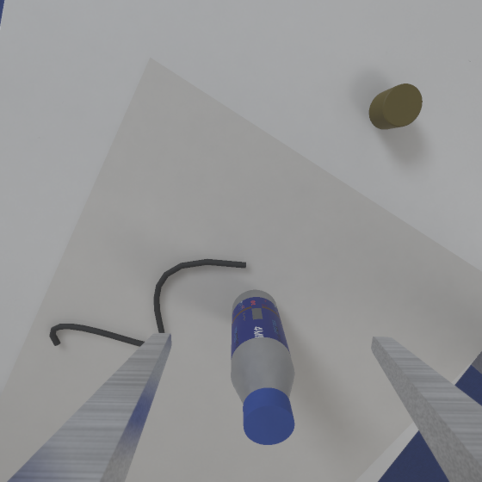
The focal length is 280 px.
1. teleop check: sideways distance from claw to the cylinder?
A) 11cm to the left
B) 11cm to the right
B
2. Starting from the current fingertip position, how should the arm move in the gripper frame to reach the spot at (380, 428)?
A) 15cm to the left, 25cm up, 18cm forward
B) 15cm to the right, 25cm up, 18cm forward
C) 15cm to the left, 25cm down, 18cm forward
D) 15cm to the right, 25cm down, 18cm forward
D
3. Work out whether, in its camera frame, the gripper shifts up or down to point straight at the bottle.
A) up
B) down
B
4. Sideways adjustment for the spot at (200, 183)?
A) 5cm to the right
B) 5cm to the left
B
